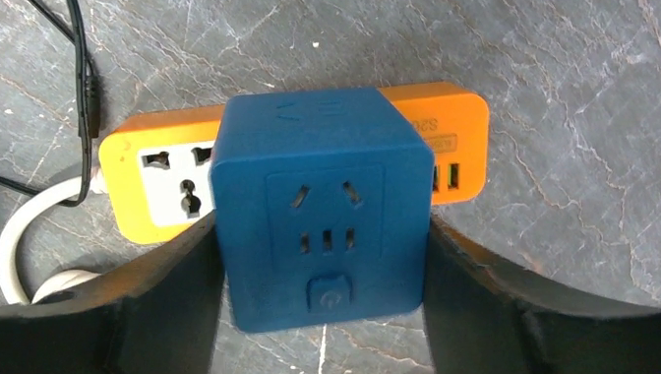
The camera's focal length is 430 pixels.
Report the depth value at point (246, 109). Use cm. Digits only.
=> 13.4
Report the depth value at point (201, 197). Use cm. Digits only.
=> 17.3
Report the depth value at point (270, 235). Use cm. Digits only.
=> 11.4
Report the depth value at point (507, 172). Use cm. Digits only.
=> 22.8
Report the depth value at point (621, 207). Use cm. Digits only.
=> 25.1
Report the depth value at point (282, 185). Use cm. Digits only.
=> 10.9
